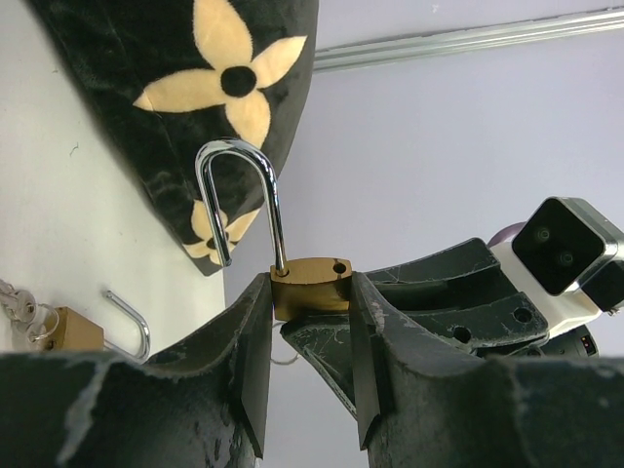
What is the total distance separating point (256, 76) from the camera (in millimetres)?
347

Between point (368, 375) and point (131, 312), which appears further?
point (131, 312)

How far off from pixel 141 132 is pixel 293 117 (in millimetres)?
177

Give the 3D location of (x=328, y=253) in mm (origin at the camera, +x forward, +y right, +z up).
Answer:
(697, 19, -36)

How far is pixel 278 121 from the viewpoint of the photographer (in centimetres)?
41.1

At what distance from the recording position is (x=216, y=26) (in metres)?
0.295

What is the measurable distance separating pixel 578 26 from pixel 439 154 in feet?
1.247

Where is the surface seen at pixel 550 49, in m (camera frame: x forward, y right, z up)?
(0.749, 0.463, 0.367)

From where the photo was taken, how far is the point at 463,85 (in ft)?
2.466

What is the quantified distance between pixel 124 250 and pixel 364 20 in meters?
0.622

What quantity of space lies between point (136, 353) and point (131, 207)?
0.456ft

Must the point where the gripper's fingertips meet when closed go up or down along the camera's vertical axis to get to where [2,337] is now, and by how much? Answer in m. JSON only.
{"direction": "down", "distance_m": 0.040}

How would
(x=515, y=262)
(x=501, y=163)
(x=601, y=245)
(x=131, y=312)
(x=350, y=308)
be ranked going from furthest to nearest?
(x=501, y=163)
(x=131, y=312)
(x=515, y=262)
(x=601, y=245)
(x=350, y=308)

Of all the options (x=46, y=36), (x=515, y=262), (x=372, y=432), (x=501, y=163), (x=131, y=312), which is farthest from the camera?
(x=501, y=163)

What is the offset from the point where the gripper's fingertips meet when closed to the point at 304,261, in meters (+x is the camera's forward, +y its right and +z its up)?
(-0.005, -0.003, 0.008)

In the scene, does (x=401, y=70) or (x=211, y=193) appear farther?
(x=401, y=70)

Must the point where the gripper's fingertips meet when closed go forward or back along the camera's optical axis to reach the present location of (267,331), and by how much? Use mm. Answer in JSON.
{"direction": "back", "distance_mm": 48}

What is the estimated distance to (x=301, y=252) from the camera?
0.701 meters

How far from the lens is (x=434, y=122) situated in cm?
74.0

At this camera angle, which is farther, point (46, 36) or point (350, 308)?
point (46, 36)

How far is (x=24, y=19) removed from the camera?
0.858 ft

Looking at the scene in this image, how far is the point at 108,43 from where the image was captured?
0.284 m

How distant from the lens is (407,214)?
2.300 ft

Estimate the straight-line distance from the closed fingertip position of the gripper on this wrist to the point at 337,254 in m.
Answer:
0.547

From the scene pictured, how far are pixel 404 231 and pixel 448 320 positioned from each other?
1.751 ft

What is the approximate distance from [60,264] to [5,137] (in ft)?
0.289

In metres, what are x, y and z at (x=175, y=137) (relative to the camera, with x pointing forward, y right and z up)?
(0.353, -0.132, 0.089)
